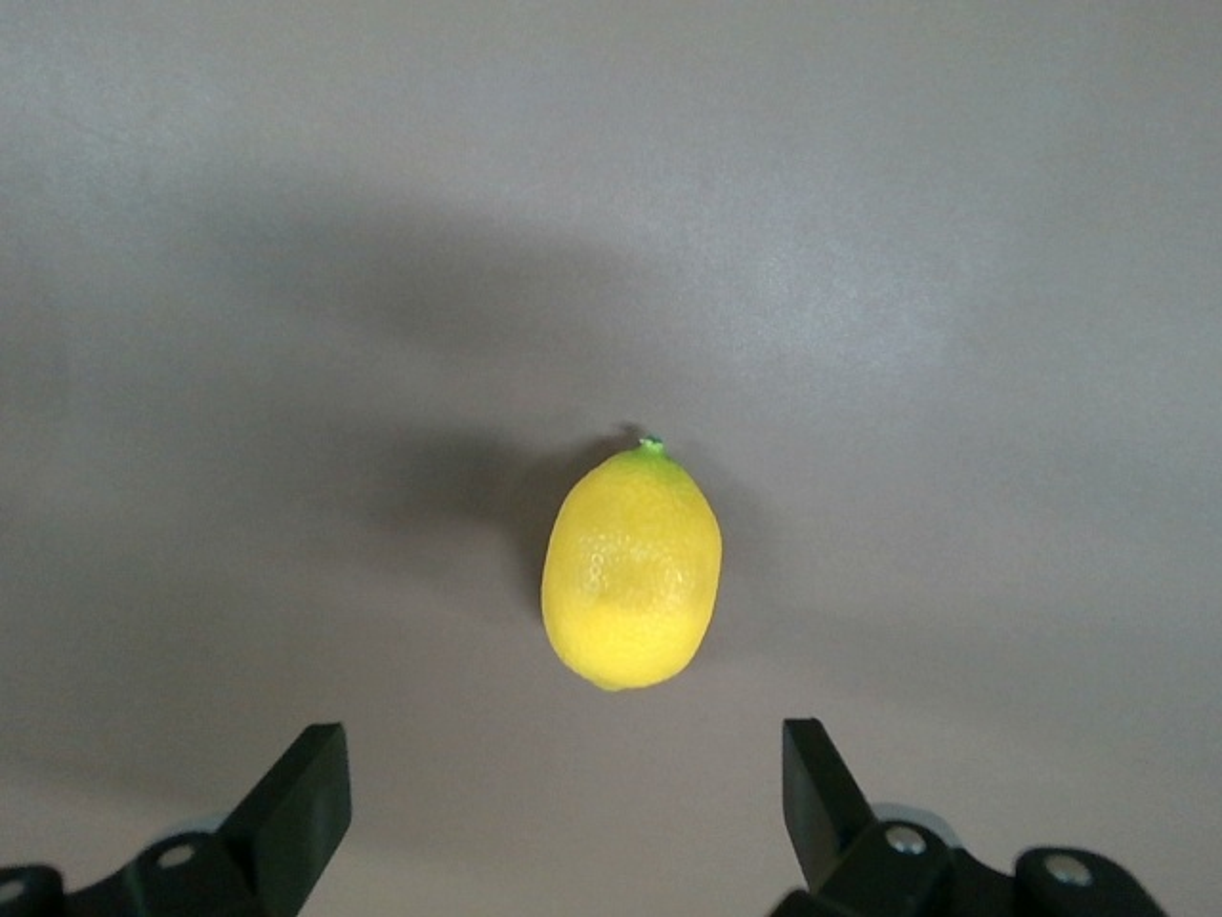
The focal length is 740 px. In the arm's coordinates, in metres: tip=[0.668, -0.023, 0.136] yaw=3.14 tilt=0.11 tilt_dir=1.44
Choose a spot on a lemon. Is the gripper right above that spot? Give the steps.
Lemon: pixel (634, 549)
Going straight down, the gripper lands at: (583, 586)
Offset right in the image ≈ 0.017 m
Offset up in the image ≈ 0.012 m
Image right, in the arm's axes = (cos(yaw), sin(yaw)) = (cos(3.14), sin(3.14)) = (-1.000, 0.002)
Image up, in the arm's axes = (-sin(yaw), cos(yaw)) = (-0.002, -1.000)
Move = offset right × image right + offset up × image up = 0.017 × (-1.000, 0.002) + 0.012 × (-0.002, -1.000) = (-0.017, -0.012) m
Goal = tip + move = (0.668, -0.023) + (-0.017, -0.012) = (0.651, -0.035) m
Distance to move = √((-0.017)² + (-0.012)²) = 0.021 m
Lined up (within 0.02 m)? 0.021 ≥ 0.02, so no
